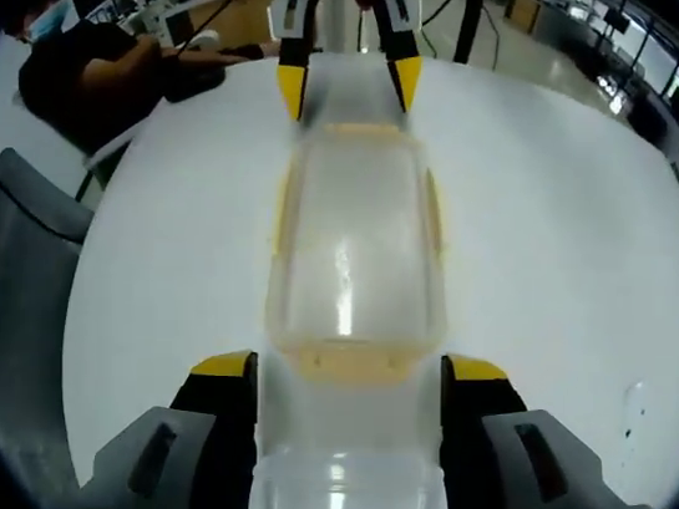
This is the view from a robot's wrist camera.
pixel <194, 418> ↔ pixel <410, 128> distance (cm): 25
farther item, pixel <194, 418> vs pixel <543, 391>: pixel <543, 391>
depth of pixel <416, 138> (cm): 21
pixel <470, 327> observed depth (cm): 15
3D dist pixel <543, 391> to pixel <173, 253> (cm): 30
